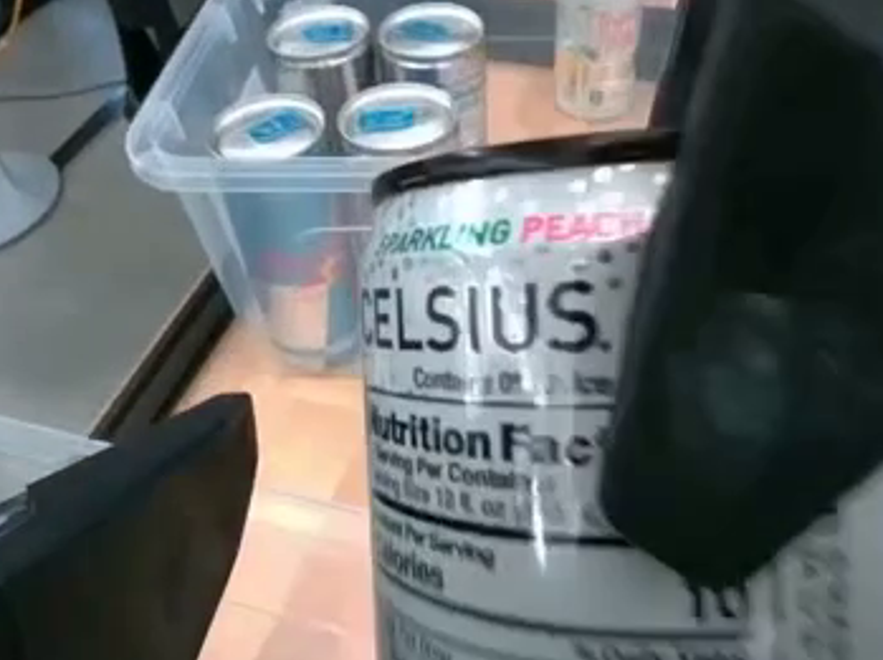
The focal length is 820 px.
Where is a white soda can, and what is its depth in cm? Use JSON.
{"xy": [552, 638], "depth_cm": 7.3}
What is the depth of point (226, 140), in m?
0.35
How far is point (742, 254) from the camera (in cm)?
5.9
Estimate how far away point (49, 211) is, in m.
1.96
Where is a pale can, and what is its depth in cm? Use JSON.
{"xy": [428, 34], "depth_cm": 40.9}
